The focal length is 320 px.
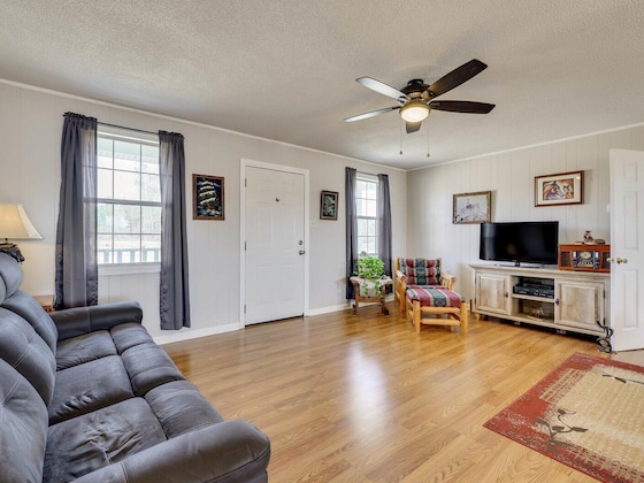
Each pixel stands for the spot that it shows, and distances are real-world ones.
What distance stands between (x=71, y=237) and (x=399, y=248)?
477 centimetres

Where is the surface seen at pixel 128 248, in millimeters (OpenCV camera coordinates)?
(-1986, 77, 3267)

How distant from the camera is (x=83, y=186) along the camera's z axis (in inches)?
114

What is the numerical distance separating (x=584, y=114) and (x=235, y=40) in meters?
3.47

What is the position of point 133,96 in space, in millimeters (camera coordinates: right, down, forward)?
(-1720, -1329, 2914)

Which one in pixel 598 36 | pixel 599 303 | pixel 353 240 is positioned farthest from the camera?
pixel 353 240

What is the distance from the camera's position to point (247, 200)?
4.06 meters

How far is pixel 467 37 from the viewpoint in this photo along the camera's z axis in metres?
2.05

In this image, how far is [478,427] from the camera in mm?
1968

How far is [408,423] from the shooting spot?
2.00m

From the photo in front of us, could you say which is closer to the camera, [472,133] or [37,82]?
[37,82]

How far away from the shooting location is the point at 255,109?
3.22 m

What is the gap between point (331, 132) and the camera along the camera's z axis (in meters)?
3.90

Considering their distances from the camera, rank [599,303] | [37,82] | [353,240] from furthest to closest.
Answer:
[353,240] > [599,303] > [37,82]

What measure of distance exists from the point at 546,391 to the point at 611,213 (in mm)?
2027

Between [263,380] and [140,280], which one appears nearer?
[263,380]

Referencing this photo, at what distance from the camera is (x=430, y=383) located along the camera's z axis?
8.30 feet

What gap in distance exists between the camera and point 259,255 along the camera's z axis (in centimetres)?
418

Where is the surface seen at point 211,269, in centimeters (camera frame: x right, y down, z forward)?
(-131, 33, 376)

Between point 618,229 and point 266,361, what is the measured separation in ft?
12.1

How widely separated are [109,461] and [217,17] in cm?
220

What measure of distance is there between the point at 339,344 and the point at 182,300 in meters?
1.74

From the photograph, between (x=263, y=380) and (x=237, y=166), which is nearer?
(x=263, y=380)
